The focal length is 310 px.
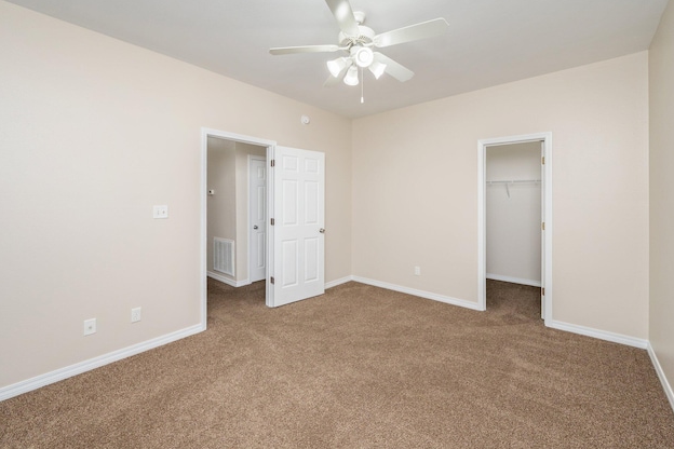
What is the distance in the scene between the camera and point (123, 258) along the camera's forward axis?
270cm

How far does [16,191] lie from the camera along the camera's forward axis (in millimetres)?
2189

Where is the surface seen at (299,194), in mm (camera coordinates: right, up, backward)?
(-502, 401, -4182)

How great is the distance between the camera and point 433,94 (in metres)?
3.88

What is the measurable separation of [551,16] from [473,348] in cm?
274

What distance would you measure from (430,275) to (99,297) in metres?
3.68

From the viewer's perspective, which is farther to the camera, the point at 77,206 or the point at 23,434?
the point at 77,206

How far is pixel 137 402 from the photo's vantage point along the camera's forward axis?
210 centimetres

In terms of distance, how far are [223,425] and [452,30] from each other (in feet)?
10.6

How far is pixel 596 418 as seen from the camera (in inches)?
74.4

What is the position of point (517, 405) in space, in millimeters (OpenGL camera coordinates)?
(1183, -1183, -2023)

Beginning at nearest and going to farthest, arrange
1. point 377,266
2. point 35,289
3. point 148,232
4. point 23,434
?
point 23,434 < point 35,289 < point 148,232 < point 377,266

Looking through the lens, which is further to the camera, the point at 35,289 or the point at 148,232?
the point at 148,232

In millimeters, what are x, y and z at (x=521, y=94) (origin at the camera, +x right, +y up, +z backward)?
(2050, 1448, -3430)

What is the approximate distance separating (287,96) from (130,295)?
112 inches

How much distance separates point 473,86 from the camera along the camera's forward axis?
3.63 metres

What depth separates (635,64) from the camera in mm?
2802

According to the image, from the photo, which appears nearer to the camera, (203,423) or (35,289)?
(203,423)

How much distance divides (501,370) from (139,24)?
3.92 meters

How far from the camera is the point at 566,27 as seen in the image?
2398mm

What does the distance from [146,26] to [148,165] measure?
1.11 metres

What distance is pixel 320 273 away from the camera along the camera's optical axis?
4465 mm

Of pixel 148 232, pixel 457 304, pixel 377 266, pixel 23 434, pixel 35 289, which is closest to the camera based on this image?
pixel 23 434
